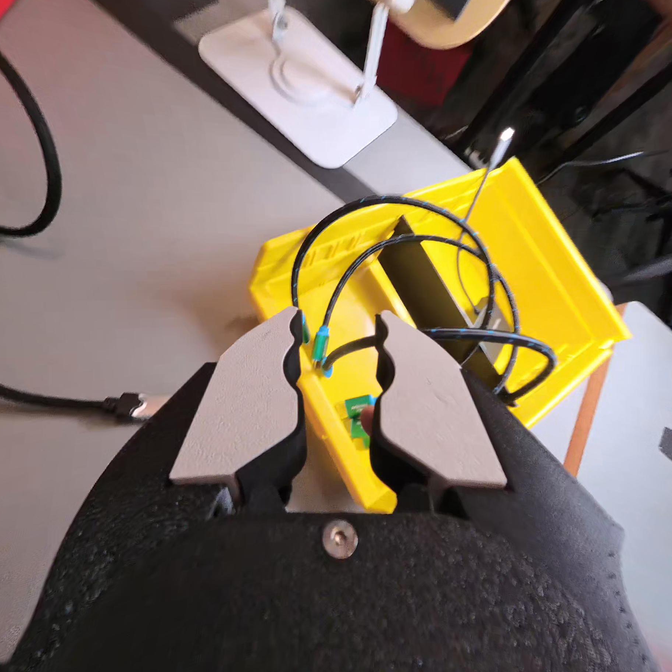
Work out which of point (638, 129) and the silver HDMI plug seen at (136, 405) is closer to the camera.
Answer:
the silver HDMI plug seen at (136, 405)
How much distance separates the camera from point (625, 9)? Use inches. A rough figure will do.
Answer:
around 35 in
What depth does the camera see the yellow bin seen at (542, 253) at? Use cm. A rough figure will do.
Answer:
around 31 cm
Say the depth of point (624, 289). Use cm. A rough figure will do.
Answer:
around 154 cm
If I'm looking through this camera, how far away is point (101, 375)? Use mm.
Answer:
around 251 mm
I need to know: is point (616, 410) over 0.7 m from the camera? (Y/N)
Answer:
N
